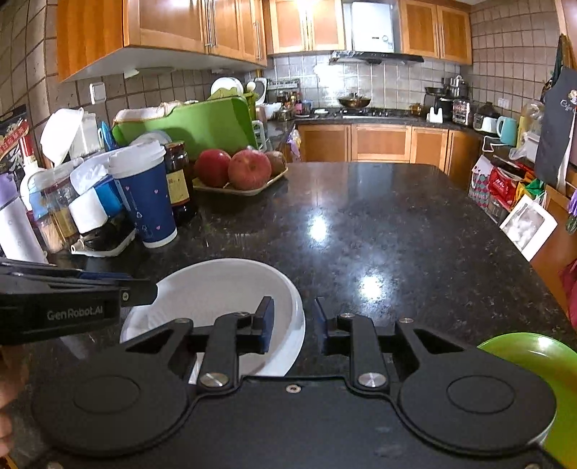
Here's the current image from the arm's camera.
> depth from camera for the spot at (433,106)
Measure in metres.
2.333 m
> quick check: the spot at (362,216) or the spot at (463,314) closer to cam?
The spot at (463,314)
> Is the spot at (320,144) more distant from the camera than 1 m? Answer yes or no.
Yes
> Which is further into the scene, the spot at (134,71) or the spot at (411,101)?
The spot at (411,101)
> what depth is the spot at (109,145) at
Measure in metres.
0.726 m
